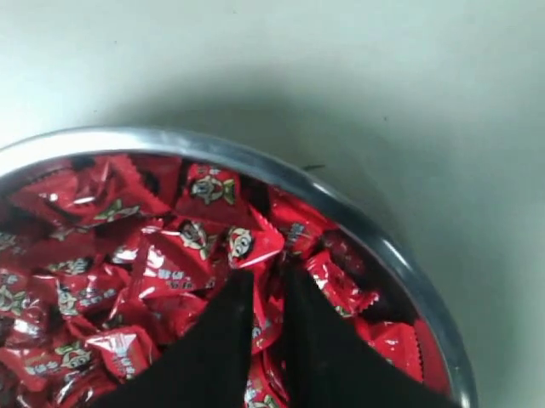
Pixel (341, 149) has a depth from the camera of 15.7 centimetres.
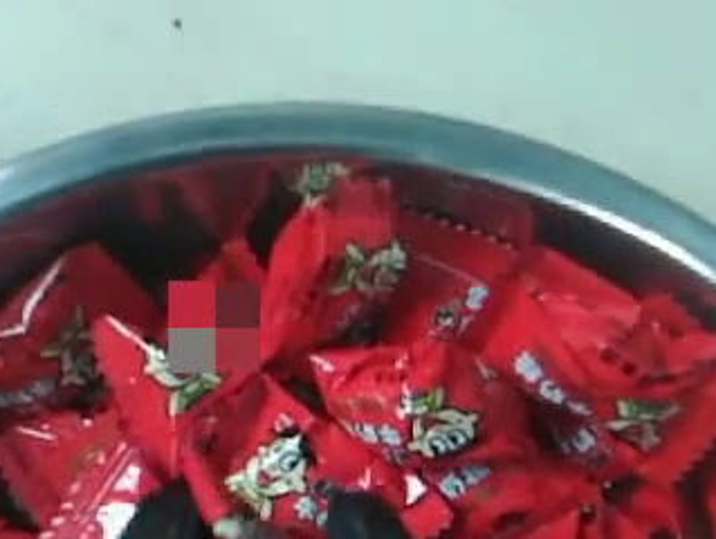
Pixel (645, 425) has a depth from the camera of 17.9 centimetres.
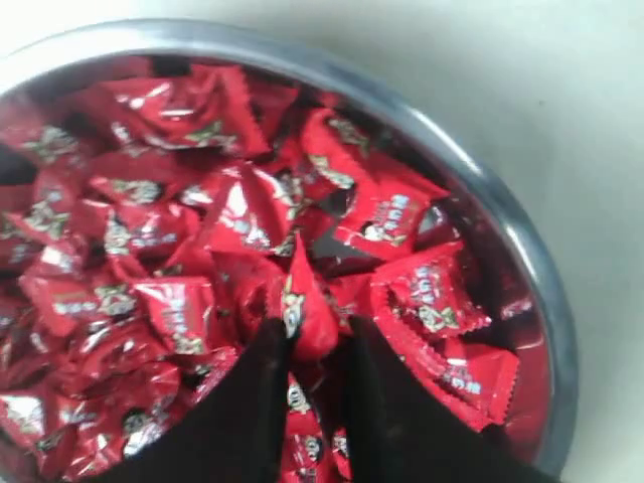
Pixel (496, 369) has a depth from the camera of 16.7 centimetres.
